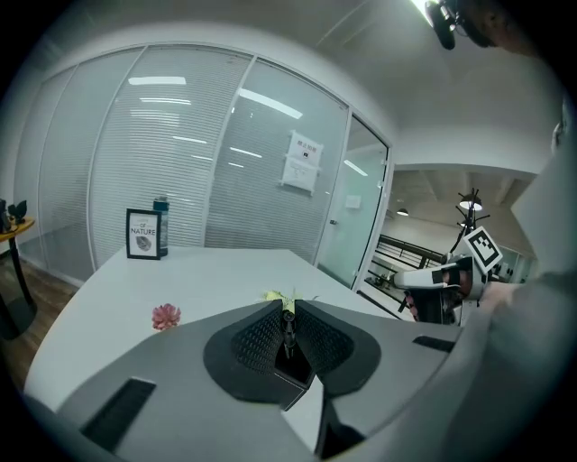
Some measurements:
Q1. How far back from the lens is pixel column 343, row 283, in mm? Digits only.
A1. 2047

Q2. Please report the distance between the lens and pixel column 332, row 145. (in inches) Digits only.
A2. 47.5

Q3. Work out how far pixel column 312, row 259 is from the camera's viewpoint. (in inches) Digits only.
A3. 56.0

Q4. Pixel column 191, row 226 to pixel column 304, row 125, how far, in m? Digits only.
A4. 1.270

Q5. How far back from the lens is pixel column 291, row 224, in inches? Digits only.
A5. 48.2

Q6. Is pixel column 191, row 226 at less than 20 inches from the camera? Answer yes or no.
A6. No

